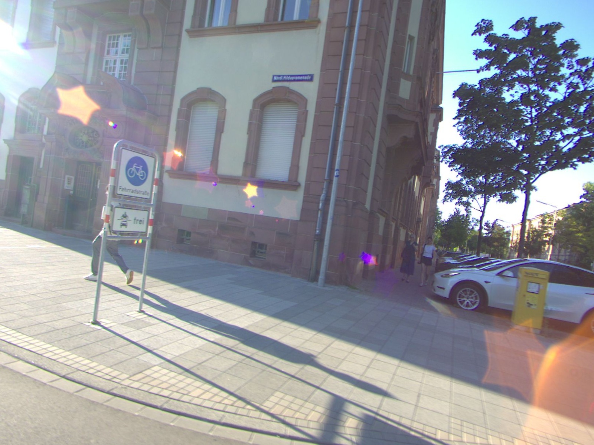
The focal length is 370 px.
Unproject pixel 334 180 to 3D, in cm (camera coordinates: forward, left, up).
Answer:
(948, -97, 105)

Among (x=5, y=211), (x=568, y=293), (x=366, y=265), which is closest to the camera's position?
(x=568, y=293)

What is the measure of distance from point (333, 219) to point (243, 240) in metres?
2.93

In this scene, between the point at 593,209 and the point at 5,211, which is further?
the point at 593,209

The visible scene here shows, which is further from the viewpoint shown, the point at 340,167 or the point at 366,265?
the point at 366,265

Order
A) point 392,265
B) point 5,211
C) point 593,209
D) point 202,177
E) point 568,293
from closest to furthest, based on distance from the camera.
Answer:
point 568,293, point 202,177, point 5,211, point 392,265, point 593,209

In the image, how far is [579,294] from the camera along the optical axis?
872 cm

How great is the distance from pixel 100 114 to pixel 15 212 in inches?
261

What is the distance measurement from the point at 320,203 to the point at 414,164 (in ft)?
25.4

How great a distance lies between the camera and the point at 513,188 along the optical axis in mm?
22344

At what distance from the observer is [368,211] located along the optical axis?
10.2 metres

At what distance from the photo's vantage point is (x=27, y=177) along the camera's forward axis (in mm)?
14715

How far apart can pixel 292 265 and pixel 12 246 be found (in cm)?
690

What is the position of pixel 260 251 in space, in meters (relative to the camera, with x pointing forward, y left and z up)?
(10.44, 1.04, -0.80)

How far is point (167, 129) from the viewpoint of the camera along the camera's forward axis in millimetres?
11668

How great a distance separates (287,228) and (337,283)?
6.61ft

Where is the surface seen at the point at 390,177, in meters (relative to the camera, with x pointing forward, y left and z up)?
(15.19, -3.86, 1.79)

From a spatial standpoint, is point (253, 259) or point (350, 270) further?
point (253, 259)

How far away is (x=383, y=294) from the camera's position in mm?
9348

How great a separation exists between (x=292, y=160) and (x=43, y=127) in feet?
33.8

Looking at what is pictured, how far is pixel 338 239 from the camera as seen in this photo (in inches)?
363

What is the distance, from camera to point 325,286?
8872 mm

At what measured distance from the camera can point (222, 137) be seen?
10974mm
